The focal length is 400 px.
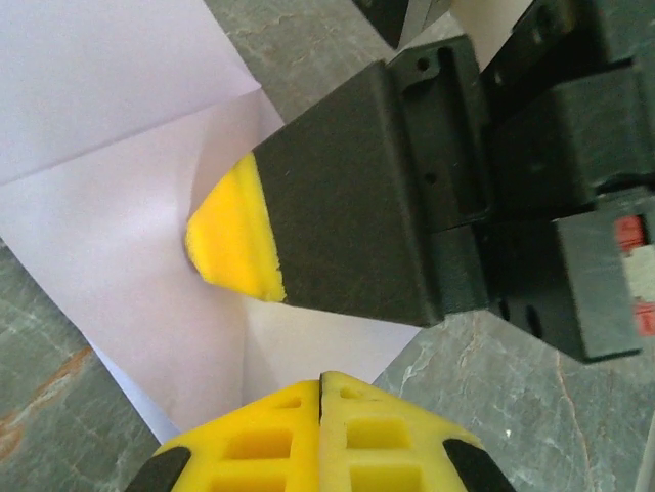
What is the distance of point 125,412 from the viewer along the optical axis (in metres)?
0.10

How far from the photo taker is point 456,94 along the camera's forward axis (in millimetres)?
91

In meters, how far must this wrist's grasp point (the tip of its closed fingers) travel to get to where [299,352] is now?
0.04

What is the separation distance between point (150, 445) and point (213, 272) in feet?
0.15

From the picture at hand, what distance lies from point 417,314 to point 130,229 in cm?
8.3

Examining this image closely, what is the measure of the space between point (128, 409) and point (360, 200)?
0.08 m

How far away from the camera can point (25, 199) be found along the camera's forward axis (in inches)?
4.07

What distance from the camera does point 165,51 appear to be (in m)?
0.14

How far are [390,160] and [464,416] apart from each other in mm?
118

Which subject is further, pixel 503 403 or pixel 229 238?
pixel 503 403

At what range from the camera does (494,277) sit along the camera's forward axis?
0.09m

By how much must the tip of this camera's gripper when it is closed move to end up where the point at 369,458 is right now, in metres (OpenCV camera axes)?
(0.006, -0.004, -0.035)

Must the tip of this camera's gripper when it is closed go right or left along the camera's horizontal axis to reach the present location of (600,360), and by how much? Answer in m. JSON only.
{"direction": "right", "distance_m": 0.043}

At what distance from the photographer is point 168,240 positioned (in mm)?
119

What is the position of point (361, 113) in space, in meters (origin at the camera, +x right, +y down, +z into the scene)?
(0.008, -0.029, 0.086)

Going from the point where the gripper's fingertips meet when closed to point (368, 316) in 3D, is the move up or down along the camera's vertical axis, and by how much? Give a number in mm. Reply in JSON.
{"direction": "up", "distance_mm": 20}

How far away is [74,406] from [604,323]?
0.11 metres

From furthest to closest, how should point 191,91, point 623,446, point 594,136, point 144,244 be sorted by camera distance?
point 623,446
point 191,91
point 144,244
point 594,136

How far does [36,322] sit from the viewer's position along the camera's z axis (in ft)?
0.31

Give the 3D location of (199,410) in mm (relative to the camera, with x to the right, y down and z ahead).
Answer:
(-33, 44, 108)

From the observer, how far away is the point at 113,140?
0.397ft

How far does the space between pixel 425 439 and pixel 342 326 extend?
79 millimetres

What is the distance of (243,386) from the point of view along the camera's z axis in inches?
4.57

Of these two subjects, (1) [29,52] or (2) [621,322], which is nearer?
(2) [621,322]

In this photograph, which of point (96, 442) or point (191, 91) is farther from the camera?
point (191, 91)

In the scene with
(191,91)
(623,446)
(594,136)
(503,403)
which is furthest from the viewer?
(623,446)

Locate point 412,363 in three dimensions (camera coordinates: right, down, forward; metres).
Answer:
(0.034, 0.044, 0.153)
